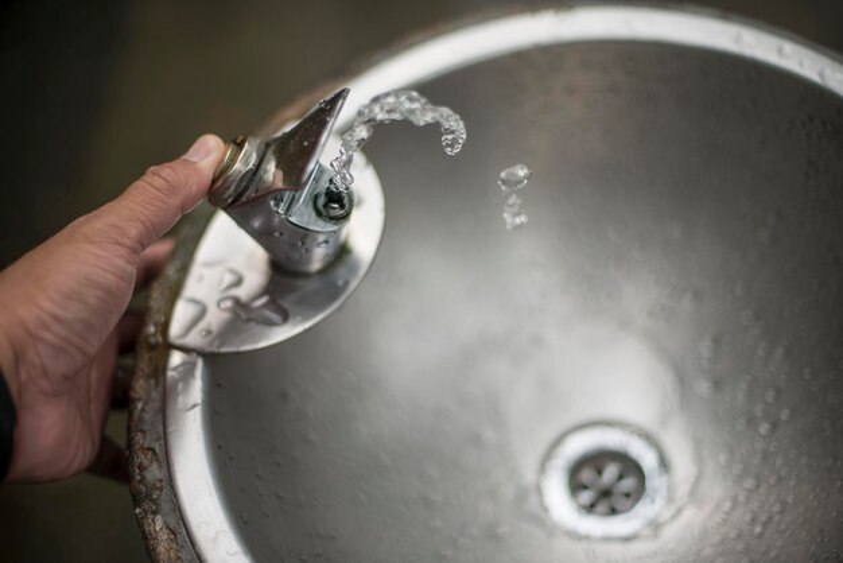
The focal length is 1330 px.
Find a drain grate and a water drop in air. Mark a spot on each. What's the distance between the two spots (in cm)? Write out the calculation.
Drain grate: at (605, 481), depth ≈ 67.0 cm
Water drop in air: at (512, 194), depth ≈ 66.8 cm
Gap across the image ≈ 15.1 cm
Depth gap = 67.0 − 66.8 = 0.2 cm
Total distance = √(gap across the image² + depth gap²) = √(15.1² + 0.2²) = 15.1 cm
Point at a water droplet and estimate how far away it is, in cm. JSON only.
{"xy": [256, 310], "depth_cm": 63.6}
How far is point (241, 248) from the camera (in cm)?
65.0
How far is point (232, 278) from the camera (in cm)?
64.4
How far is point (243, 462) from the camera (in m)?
0.613
